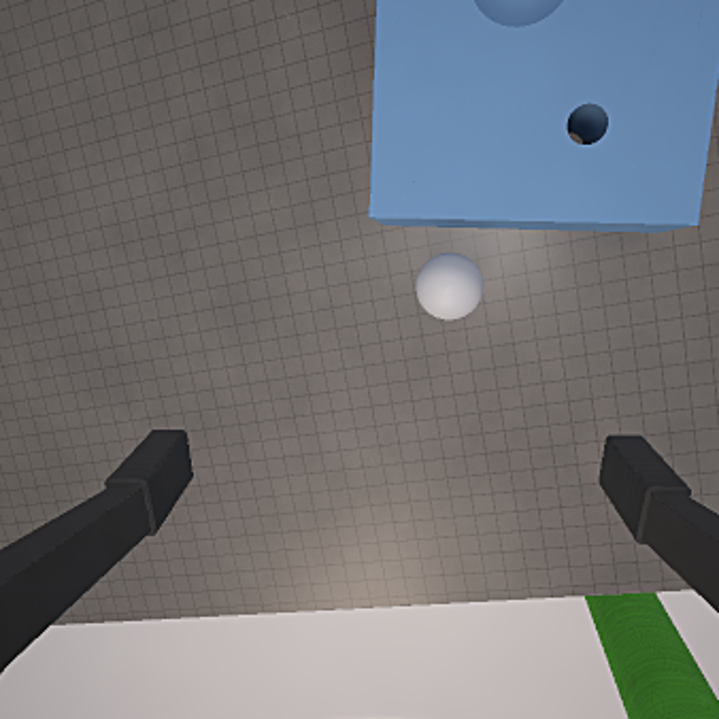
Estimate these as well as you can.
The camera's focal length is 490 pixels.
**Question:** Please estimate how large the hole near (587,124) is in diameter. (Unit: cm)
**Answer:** 2.1

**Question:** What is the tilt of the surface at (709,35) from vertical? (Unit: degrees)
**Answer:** 90

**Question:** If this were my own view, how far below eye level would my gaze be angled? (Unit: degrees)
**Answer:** 74

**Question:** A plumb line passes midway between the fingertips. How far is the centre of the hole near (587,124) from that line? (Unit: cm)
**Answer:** 14.3

